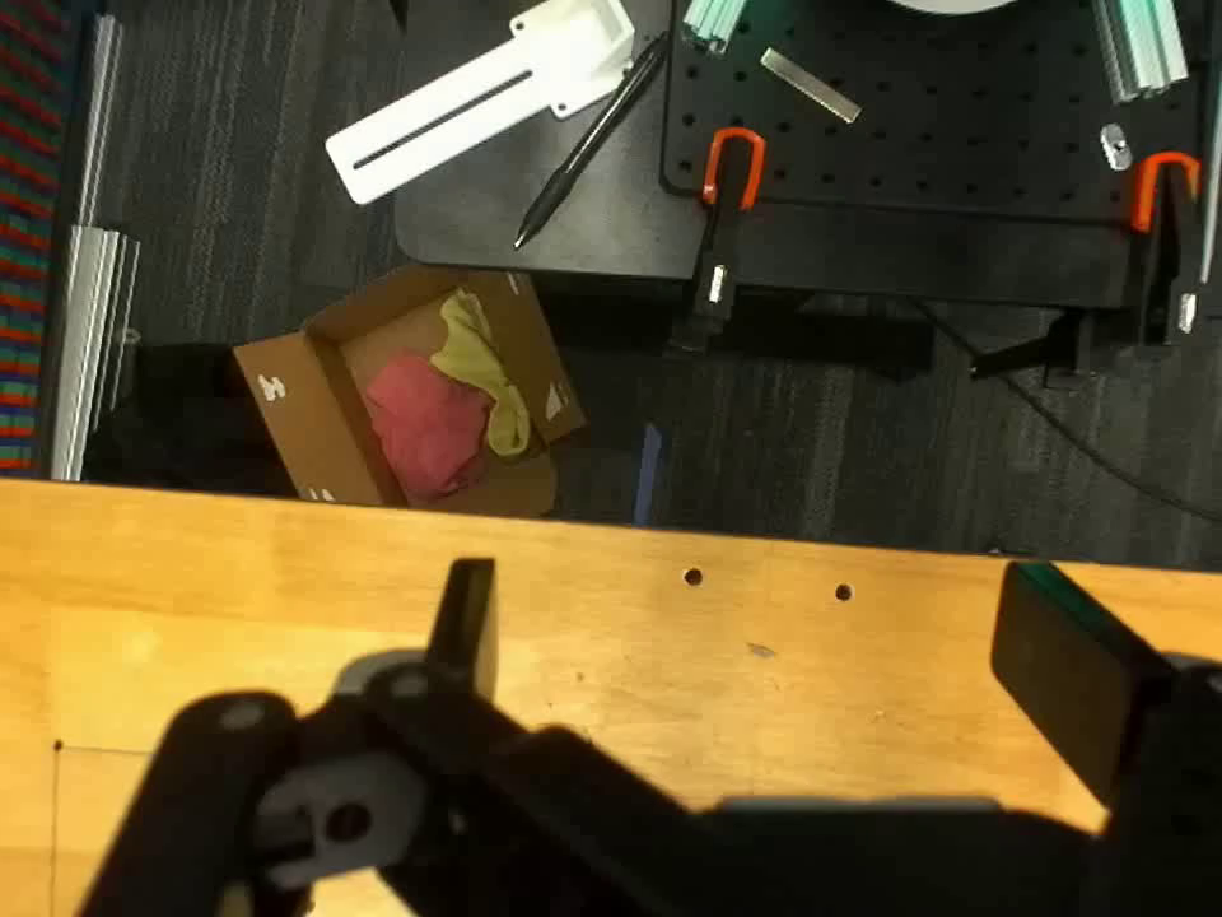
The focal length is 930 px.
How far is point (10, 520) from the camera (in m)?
0.521
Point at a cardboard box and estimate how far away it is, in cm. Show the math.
Pixel: (312, 367)
Endpoints: (286, 467), (558, 355)
Size in pixels = √((558 − 286)² + (467 − 355)²) = 294 px
Physical size ≈ 39.1 cm
Distance from the camera = focal length × physical size / size in pixels = 930 × 39.1 / 294 = 123.7 cm
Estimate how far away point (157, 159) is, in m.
1.467
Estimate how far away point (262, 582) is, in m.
0.515
